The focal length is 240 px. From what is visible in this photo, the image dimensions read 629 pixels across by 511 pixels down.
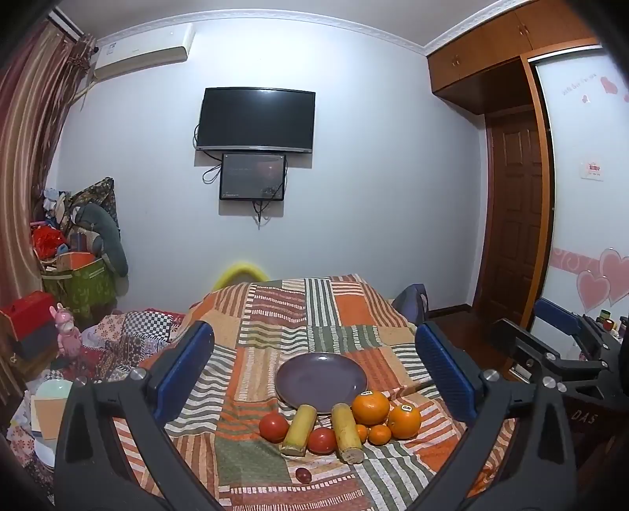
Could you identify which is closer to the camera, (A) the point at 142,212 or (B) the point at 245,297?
(B) the point at 245,297

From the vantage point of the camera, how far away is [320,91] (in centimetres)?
140.3

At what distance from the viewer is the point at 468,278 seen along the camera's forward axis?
2.084 meters

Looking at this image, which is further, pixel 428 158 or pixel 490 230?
pixel 490 230

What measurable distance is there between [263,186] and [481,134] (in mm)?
2156

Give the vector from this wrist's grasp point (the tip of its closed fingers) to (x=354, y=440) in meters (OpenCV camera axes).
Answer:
(0.055, 0.226, 0.131)

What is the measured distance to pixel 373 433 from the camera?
0.299 m

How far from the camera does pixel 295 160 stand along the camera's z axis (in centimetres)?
147.1

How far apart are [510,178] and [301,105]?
1856 millimetres

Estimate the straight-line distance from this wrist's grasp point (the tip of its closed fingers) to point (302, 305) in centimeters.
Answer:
68.4

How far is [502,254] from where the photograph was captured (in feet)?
5.618

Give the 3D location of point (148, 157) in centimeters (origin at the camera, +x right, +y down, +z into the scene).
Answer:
(-108.7, -63.2, 121.3)

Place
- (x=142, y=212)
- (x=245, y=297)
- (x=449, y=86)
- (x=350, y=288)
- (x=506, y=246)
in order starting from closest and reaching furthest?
1. (x=245, y=297)
2. (x=350, y=288)
3. (x=142, y=212)
4. (x=449, y=86)
5. (x=506, y=246)

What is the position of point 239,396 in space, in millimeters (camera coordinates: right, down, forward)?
(-153, 288, 412)

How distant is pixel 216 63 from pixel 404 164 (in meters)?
1.575

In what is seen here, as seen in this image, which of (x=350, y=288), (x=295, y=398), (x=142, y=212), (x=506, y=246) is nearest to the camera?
(x=295, y=398)

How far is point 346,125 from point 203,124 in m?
0.944

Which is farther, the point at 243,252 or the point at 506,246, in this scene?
the point at 506,246

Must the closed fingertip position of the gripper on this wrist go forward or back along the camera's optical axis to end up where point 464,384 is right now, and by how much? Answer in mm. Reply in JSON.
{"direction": "back", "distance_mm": 63}

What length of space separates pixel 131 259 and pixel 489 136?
125.68 inches

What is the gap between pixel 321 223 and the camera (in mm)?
1594

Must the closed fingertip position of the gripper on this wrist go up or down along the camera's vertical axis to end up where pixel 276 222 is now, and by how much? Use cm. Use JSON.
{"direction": "up", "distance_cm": 23.6}

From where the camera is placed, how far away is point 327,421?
0.350 meters

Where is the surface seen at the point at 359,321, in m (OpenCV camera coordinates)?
(0.140, 0.215, 0.740)

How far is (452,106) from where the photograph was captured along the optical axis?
1.669 meters

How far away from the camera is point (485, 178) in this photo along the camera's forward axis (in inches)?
72.39

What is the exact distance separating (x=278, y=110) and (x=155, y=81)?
97.0cm
